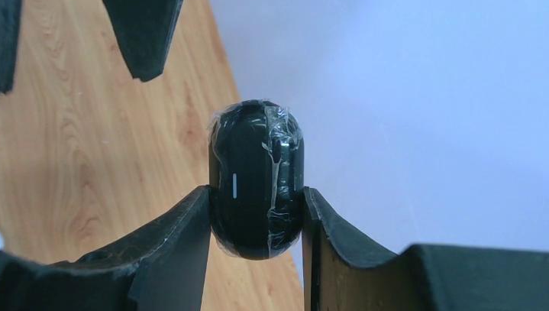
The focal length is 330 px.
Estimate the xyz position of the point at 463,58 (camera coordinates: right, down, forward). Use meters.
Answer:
(0.251, -0.129, 0.440)

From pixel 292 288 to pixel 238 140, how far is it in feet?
1.736

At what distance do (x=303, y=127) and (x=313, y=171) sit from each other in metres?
0.078

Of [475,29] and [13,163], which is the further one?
[475,29]

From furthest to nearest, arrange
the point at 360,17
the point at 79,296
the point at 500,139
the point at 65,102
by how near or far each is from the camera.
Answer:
the point at 360,17 > the point at 500,139 > the point at 65,102 > the point at 79,296

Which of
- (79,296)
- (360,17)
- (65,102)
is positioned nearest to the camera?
(79,296)

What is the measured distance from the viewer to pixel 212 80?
0.589 m

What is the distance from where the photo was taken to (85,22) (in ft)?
1.373

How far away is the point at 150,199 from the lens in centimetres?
41.7

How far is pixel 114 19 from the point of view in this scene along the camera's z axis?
0.490 ft

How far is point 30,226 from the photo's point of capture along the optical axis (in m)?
0.305

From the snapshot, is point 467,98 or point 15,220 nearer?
point 15,220

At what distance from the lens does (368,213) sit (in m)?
0.533

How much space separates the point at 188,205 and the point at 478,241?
1.540 feet

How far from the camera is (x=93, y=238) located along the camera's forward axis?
34.7 centimetres

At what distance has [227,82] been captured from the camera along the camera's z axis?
624mm

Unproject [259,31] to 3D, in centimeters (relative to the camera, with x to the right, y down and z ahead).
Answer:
(-2.9, -22.7, 60.0)

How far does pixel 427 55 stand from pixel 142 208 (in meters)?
0.435

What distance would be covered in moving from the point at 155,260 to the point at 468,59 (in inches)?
19.05

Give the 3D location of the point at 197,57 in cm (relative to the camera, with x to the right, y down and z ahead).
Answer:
(-13.7, -17.3, 57.5)

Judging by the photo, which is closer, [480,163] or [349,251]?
[349,251]

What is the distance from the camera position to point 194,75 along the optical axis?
1.825 feet

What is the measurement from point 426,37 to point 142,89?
1.329 feet
